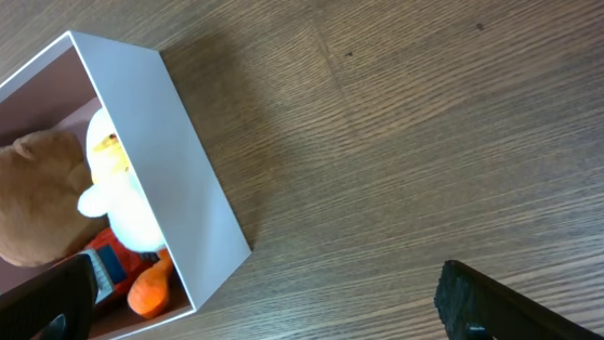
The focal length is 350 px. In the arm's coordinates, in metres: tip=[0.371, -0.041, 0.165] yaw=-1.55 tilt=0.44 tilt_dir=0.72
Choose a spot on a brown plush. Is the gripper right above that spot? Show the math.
Brown plush: pixel (31, 178)
Where the gripper would land: (342, 168)
Offset right in the image: about -0.238 m
Offset up in the image: about -0.012 m
Image right, in the arm's axes = (cos(yaw), sin(yaw)) = (cos(-1.55), sin(-1.55)) = (0.021, -1.000)
Image up, in the arm's axes = (-sin(yaw), cos(yaw)) = (1.000, 0.021)
Move = offset right * image right + offset up * image up = -0.238 * (0.021, -1.000) + (-0.012) * (1.000, 0.021) = (-0.017, 0.238) m
New position = tip + move = (0.371, -0.041) + (-0.017, 0.238) = (0.354, 0.197) m
Length of the move = sqrt((-0.017)^2 + 0.238^2) = 0.239 m
Lined up (within 0.02 m)? 0.239 >= 0.02, so no
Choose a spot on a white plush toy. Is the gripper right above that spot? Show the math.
White plush toy: pixel (114, 197)
Where the gripper would land: (342, 168)
Offset right in the image: about -0.157 m
Offset up in the image: about -0.021 m
Image right, in the arm's axes = (cos(yaw), sin(yaw)) = (cos(-1.55), sin(-1.55)) = (0.021, -1.000)
Image up, in the arm's axes = (-sin(yaw), cos(yaw)) = (1.000, 0.021)
Move = offset right * image right + offset up * image up = -0.157 * (0.021, -1.000) + (-0.021) * (1.000, 0.021) = (-0.024, 0.157) m
New position = tip + move = (0.371, -0.041) + (-0.024, 0.157) = (0.347, 0.116) m
Length of the move = sqrt((-0.024)^2 + 0.157^2) = 0.159 m
Lined up (within 0.02 m)? 0.159 >= 0.02, so no
